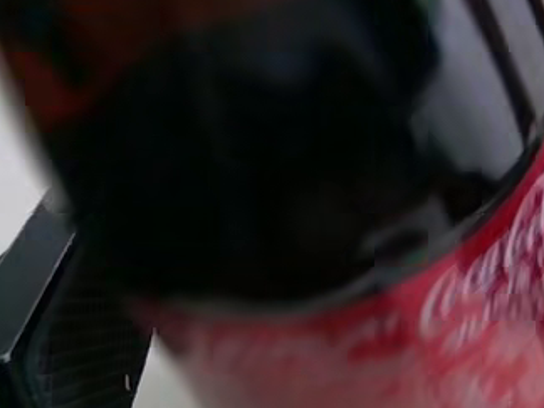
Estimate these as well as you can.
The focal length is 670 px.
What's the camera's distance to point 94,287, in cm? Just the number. 7.1
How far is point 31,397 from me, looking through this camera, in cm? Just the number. 6.4
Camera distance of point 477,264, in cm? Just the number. 5.6
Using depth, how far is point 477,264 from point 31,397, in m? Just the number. 0.042
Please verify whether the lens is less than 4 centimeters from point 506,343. no
